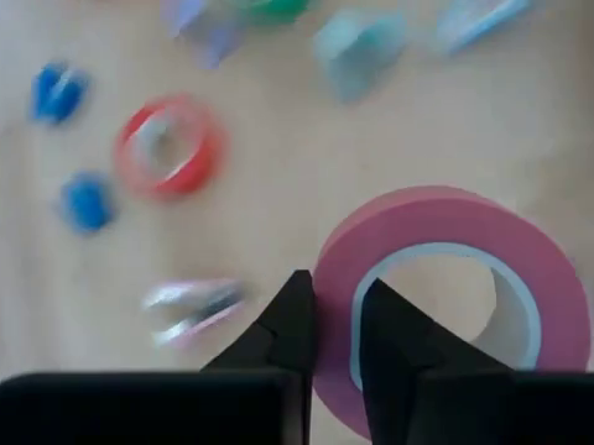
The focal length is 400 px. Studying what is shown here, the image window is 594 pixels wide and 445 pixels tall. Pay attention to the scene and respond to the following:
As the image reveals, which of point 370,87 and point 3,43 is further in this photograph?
point 3,43

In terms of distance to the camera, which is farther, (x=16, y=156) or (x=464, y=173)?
(x=16, y=156)

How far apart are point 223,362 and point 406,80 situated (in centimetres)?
25.4

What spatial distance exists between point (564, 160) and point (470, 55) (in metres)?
0.091

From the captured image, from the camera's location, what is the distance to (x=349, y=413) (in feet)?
0.330

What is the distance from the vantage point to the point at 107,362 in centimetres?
28.9

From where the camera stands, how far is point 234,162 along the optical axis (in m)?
0.284

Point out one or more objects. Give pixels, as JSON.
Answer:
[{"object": "pink tape ring", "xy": [521, 278]}]

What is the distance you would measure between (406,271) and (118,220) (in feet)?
0.682

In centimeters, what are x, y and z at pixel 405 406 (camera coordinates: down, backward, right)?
(3.0, -6.5, 1.8)

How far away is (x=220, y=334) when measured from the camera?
0.913 ft

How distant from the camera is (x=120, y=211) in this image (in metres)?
0.295

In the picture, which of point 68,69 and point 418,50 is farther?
point 68,69

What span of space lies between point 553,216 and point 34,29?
405mm

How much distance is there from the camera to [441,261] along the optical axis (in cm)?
26.0

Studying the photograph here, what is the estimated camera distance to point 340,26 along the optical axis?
0.893 ft

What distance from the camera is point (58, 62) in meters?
0.310

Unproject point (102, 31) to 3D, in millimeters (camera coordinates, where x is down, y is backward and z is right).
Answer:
(-147, -306, -150)
